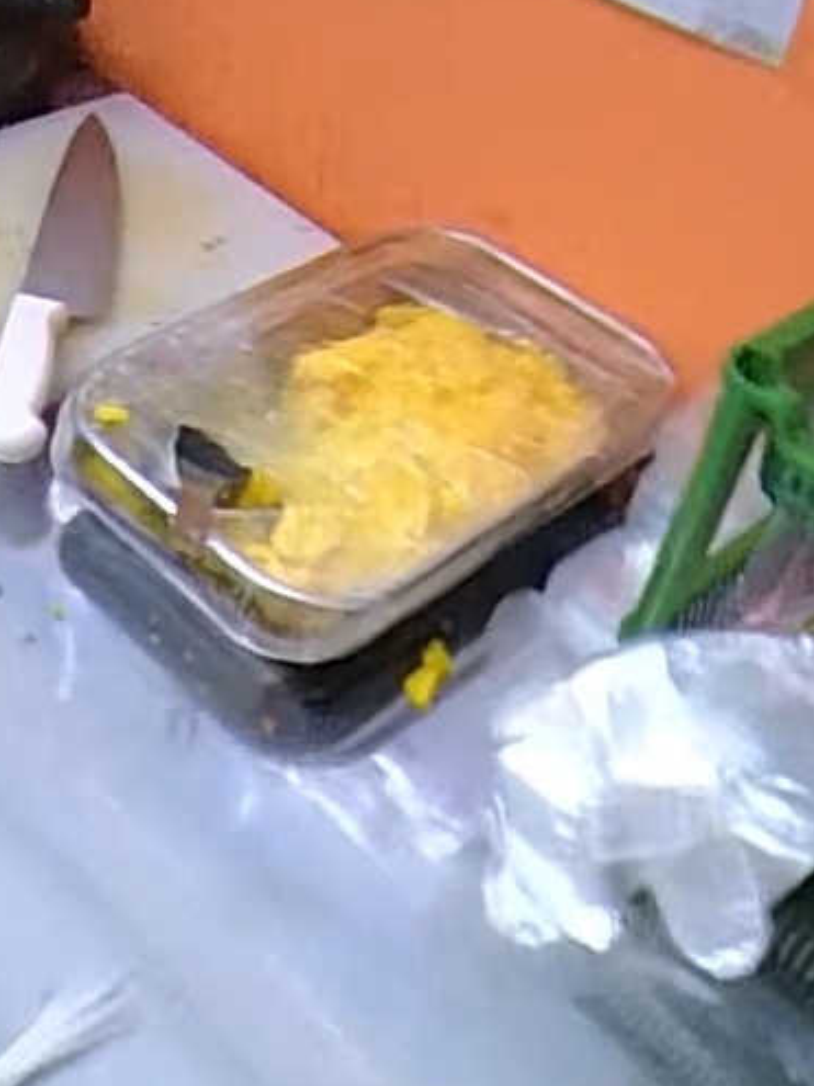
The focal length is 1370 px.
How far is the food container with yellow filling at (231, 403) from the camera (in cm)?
73.3
